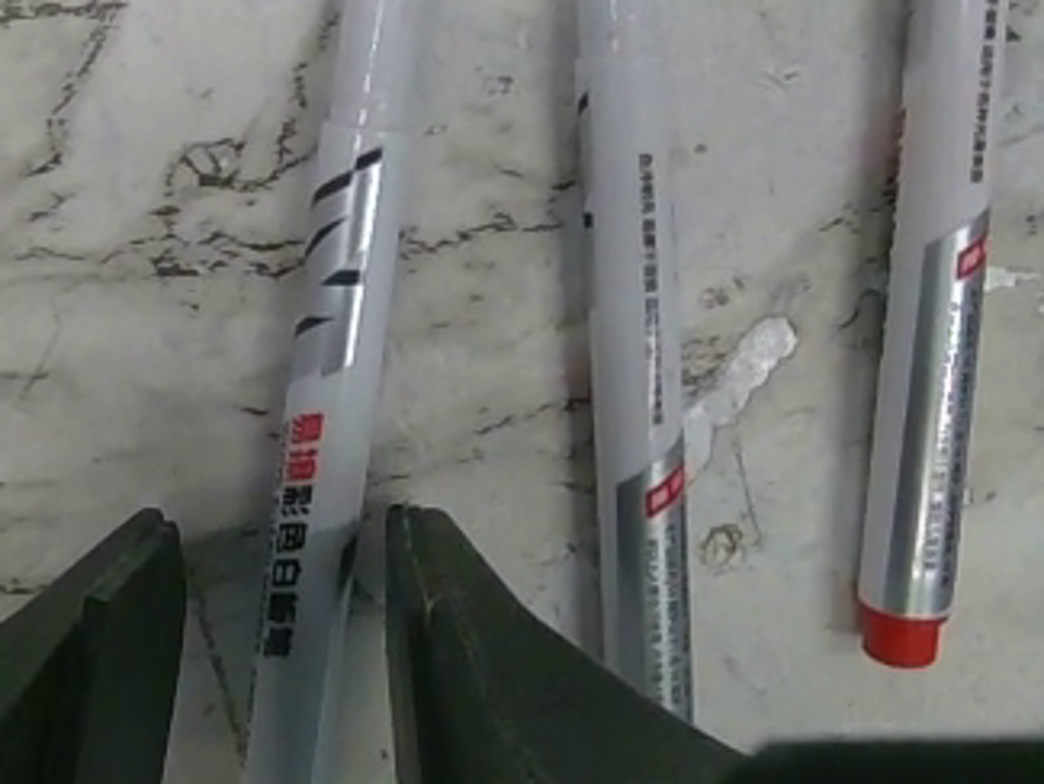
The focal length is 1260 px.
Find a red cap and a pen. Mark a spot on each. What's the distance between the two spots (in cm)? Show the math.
Red cap: at (897, 637), depth: about 15.4 cm
Pen: at (371, 123), depth: about 14.0 cm
Offset across the image: about 8.9 cm
Depth offset = 15.4 - 14.0 = 1.4 cm
Total distance = sqrt(offset across the image^2 + depth offset^2) = sqrt(8.9^2 + 1.4^2) = 9.0 cm
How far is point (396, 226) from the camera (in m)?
0.144
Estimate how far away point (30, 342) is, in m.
0.145
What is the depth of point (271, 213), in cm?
14.4
